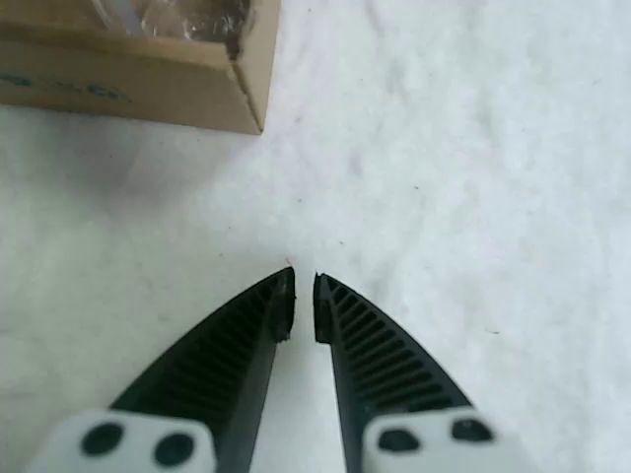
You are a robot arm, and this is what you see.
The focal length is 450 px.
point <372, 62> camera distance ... 150 millimeters.
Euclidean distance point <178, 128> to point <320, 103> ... 48 millimeters.
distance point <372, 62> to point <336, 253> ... 65 millimeters.
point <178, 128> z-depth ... 149 millimeters.
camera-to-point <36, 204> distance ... 148 millimeters.
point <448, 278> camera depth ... 144 millimeters.
